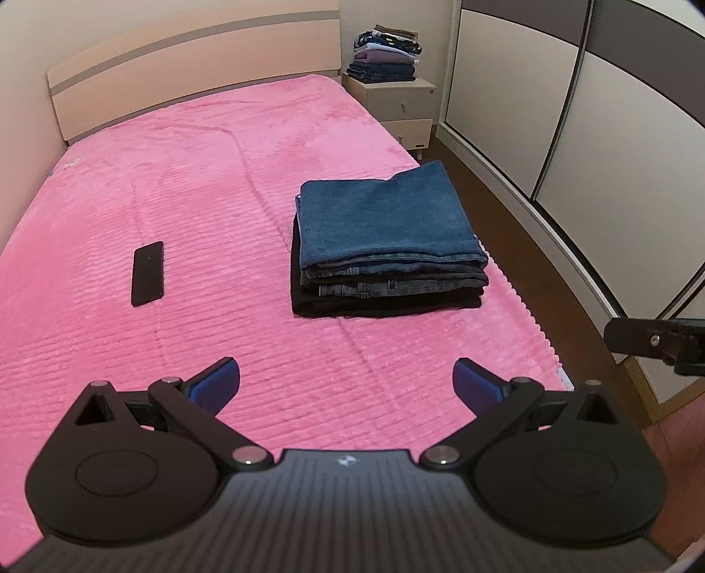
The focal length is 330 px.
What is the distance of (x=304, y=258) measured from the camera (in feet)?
1.646

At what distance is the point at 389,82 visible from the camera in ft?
4.006

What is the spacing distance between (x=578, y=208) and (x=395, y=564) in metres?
1.394

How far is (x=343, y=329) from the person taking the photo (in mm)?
549

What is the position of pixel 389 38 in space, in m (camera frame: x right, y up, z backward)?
(0.141, 1.104, -1.109)

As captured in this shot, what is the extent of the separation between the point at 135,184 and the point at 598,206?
160.4 centimetres

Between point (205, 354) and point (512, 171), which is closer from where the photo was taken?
point (205, 354)

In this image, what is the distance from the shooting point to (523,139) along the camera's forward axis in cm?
117.1

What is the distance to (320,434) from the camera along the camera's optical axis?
45.8 centimetres

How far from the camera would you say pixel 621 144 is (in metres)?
0.775

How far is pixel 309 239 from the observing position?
1.746 feet

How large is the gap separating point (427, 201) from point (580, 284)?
0.974 m

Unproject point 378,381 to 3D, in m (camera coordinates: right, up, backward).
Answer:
(0.033, -0.139, -0.508)

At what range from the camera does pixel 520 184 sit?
1.295 metres

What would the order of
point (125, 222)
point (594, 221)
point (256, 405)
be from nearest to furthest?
point (256, 405) → point (125, 222) → point (594, 221)

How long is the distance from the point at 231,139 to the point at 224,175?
21.3 cm

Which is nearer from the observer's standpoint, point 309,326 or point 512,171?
point 309,326

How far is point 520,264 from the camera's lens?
1249 mm

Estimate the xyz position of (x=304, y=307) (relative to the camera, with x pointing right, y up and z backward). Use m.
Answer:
(-0.089, -0.025, -0.550)

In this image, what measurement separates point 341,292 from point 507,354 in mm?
313

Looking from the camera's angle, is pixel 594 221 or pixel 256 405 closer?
pixel 256 405

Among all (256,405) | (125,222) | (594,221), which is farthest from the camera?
(594,221)

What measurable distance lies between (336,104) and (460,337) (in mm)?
907
